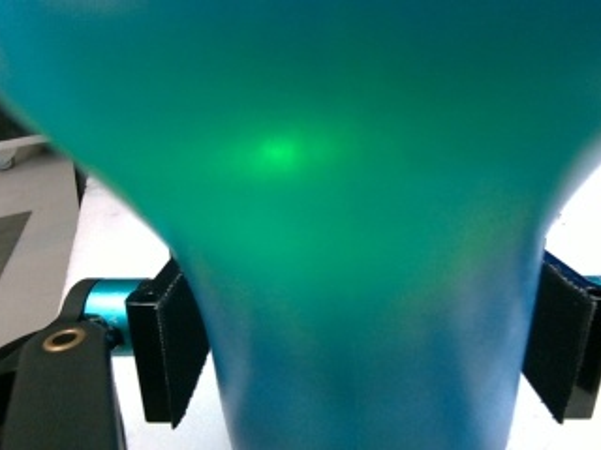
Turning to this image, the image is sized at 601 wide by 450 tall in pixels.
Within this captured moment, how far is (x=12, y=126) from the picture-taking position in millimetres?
1611

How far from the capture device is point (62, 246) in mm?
1316

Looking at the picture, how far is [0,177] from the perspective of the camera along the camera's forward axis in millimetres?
1732

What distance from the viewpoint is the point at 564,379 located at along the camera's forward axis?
0.235 feet

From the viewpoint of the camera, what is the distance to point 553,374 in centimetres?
7.4

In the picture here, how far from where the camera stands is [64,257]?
1.271 m

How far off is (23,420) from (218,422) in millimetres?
115

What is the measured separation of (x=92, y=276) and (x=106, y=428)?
7.69 inches

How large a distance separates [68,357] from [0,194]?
1.945 meters

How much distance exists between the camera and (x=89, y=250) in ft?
0.782

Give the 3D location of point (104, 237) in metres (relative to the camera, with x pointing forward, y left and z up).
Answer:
(0.246, 0.117, -0.007)

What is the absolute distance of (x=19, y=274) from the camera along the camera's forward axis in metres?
1.235

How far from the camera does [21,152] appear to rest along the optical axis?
188.7cm

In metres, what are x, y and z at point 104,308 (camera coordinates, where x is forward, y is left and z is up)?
(0.074, 0.036, -0.015)

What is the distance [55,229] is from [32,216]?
15.4 centimetres

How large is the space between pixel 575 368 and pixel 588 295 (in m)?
0.013

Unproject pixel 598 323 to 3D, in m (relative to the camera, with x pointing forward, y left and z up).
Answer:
(0.068, -0.051, -0.017)
